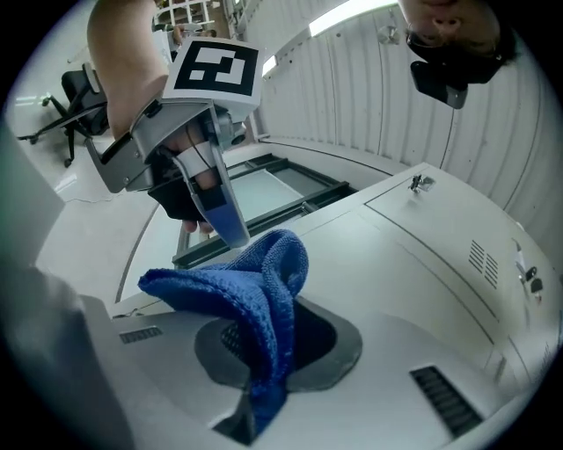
Prompt: Judge whether the spot at pixel (x=276, y=125) lies more than 1 meter away from the camera.
Response: yes

Prompt: The spot at pixel (x=169, y=189) closer than the spot at pixel (x=262, y=135)?
Response: yes

Prompt: is the camera less than 3 meters away from the spot at pixel (x=336, y=180)
Response: yes

Prompt: I need the actual distance from the spot at pixel (x=199, y=119) to the spot at pixel (x=262, y=135), not the on-screen one. (Unit: m) Leave out the unit.
Response: 4.51

Prompt: Which of these two is further from the camera: the spot at pixel (x=309, y=171), the spot at pixel (x=199, y=119)?
Response: spot at pixel (x=309, y=171)

Prompt: Camera distance of the spot at pixel (x=324, y=239)? (Unit: m) Leave out the unit.
Response: 0.15

Prompt: How far are the spot at pixel (x=276, y=125) and the spot at pixel (x=324, y=239) from each other? (Unit: m) Leave out the unit.
Response: 3.90

Prompt: What distance is there between the spot at pixel (x=309, y=171) and the spot at pixel (x=336, y=180)? (Unit: m) Leave out the unit.
Response: 0.62

